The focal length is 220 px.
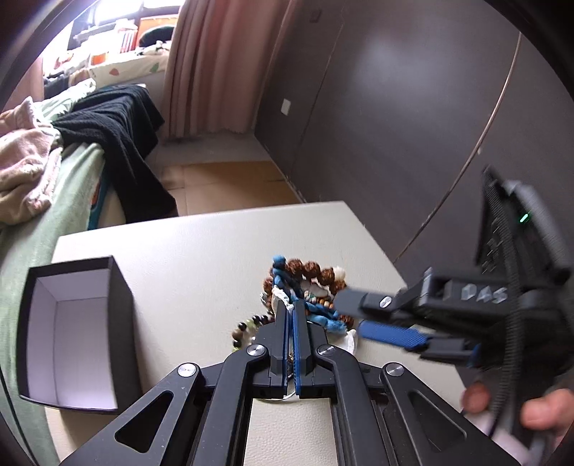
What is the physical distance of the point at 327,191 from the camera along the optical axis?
0.911m

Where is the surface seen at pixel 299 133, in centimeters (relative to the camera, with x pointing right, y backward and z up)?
(5.2, -101.4, 59.0)

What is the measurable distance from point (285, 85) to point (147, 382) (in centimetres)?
140.2

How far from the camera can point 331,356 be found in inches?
2.98

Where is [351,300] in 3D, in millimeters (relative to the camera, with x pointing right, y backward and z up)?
(39, -132, -32)

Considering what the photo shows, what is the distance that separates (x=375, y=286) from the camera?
0.250 meters

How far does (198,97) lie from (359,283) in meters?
1.443

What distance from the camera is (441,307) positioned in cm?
7.8

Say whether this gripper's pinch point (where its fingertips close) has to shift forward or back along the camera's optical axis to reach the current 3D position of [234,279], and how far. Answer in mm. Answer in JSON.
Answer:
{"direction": "forward", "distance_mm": 83}

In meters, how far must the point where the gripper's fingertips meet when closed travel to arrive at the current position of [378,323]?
0.055

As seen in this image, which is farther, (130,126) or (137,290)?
(130,126)

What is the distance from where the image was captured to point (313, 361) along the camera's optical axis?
0.255 ft

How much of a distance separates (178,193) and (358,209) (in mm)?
795

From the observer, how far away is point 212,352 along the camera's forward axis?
16.1 centimetres

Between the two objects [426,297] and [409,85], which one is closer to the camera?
[426,297]

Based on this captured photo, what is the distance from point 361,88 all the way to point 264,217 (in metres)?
0.705

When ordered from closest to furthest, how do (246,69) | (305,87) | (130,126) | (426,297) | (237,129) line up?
1. (426,297)
2. (130,126)
3. (305,87)
4. (246,69)
5. (237,129)

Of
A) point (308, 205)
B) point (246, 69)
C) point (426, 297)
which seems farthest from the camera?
point (246, 69)

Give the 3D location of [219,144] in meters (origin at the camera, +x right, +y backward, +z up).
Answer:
(-0.463, -1.300, 0.693)

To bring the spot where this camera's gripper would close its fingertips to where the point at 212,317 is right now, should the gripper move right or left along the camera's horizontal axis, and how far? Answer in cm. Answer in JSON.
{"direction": "left", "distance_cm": 6.7}

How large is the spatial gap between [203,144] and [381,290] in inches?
55.79

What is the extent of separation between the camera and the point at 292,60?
0.910 m

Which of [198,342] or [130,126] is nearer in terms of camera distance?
[198,342]

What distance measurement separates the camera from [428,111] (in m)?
0.436

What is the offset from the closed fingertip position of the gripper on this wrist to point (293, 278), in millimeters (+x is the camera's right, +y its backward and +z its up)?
(4, -59, 9)

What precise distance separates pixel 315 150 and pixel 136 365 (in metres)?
0.999

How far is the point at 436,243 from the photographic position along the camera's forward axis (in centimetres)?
51.4
